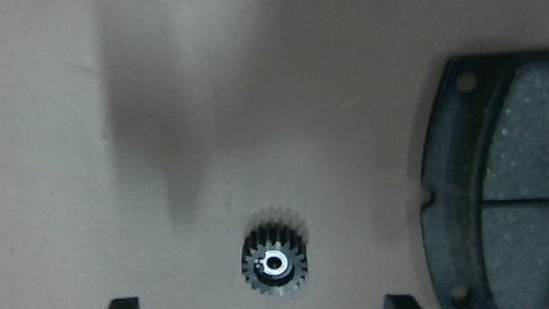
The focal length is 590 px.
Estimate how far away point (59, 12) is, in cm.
18.0
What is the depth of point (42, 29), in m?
0.182
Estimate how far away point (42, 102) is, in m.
0.189
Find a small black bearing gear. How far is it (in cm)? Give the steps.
Location: (275, 251)
Edge pixels: (274, 223), (274, 294)
Span in the image = 294 - 223 = 71 px
Physical span ≈ 2.4 cm
Depth = focal length × physical span / span in the image = 590 × 2.4 / 71 = 19.9 cm
